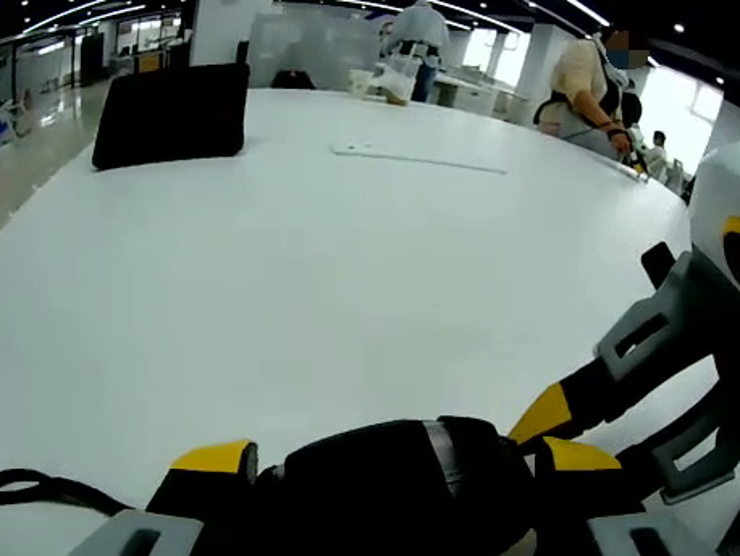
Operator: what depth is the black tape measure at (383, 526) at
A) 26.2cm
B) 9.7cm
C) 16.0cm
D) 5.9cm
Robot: D) 5.9cm
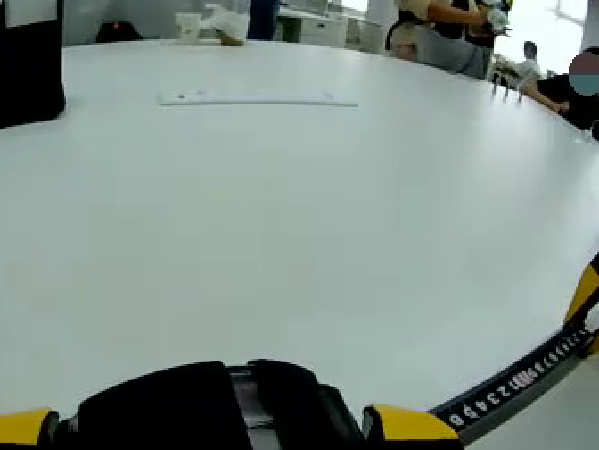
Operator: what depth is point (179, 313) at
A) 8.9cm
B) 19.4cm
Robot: B) 19.4cm
